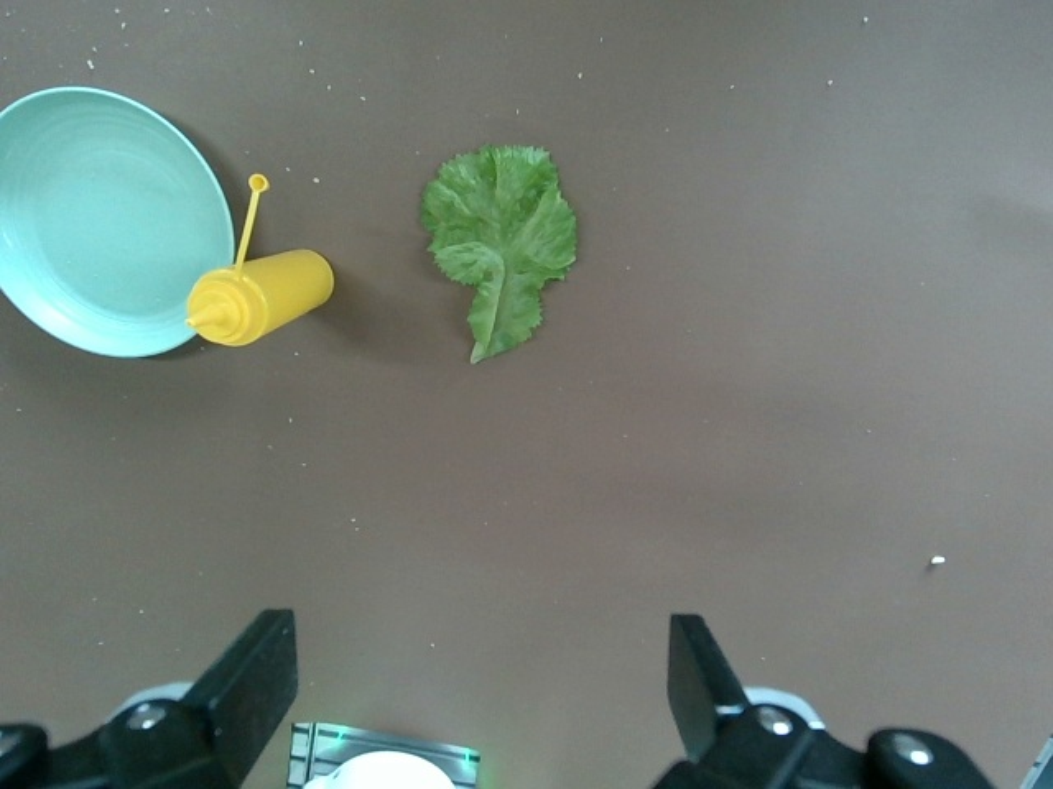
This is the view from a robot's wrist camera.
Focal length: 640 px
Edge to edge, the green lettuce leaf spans 4.4 in.
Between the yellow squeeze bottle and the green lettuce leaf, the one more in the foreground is the yellow squeeze bottle.
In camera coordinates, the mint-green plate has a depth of 19.5 in.
